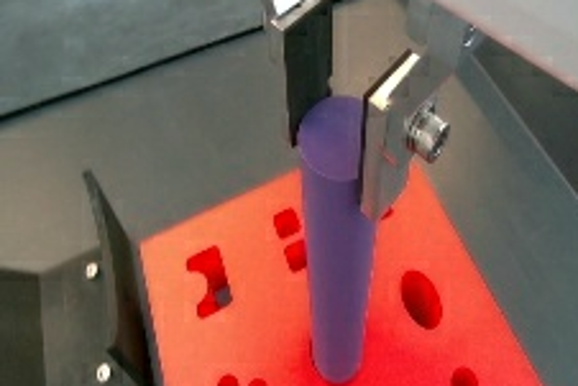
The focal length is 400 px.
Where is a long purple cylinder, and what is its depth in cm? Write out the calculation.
Location: (338, 236)
Edge pixels: (308, 242), (374, 237)
Size in pixels = sqrt((374 - 308)^2 + (242 - 237)^2) = 66 px
Real size ≈ 2.8 cm
Depth = focal length * real size / size in pixels = 400 * 2.8 / 66 = 17.0 cm
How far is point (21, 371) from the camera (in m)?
0.300
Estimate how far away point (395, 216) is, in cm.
32.0
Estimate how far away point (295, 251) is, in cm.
31.7
